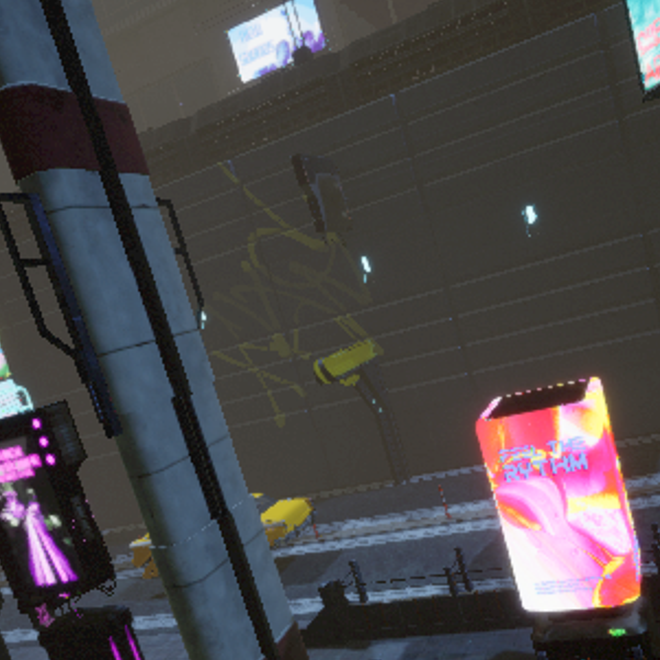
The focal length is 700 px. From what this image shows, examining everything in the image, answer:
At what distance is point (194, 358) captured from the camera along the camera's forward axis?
11.6 metres

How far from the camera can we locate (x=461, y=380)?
883 inches

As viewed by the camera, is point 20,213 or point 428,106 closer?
point 428,106

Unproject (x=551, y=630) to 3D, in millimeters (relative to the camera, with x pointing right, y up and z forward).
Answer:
(3077, -4172, 9058)

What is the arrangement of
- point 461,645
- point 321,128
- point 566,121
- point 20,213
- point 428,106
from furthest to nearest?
point 20,213, point 321,128, point 428,106, point 566,121, point 461,645

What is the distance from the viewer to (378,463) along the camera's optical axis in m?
24.3

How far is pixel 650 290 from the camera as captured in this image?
1978 cm

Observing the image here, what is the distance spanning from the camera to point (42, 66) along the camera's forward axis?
34.3 feet

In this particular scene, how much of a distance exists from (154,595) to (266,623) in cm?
953

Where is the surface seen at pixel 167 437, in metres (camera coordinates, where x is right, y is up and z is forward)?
(-2.38, -1.66, 10.61)

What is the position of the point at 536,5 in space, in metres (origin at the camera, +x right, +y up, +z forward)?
(5.91, 9.01, 20.62)

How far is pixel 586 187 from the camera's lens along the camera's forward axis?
66.8ft

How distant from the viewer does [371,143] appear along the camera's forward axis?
74.1 ft

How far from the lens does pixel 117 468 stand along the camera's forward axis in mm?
28817

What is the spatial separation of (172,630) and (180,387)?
855 cm

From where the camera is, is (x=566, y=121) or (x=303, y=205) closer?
(x=566, y=121)

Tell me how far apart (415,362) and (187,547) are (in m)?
13.8

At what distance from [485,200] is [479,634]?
1360 cm

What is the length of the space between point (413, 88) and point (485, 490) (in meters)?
12.1

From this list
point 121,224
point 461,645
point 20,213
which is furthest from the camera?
point 20,213

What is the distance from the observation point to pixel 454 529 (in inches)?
687

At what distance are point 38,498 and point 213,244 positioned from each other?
14.4 m

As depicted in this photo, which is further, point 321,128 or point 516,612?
point 321,128
